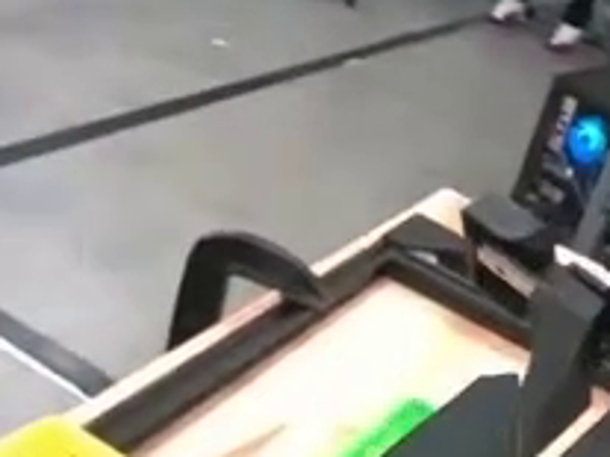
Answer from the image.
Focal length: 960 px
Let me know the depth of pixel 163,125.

285.0cm or so.

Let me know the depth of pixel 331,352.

67.2cm or so.

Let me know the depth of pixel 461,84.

371.6cm or so.

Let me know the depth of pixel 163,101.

299.2cm or so.

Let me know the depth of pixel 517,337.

72.2cm or so.

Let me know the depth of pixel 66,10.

342.8cm or so.

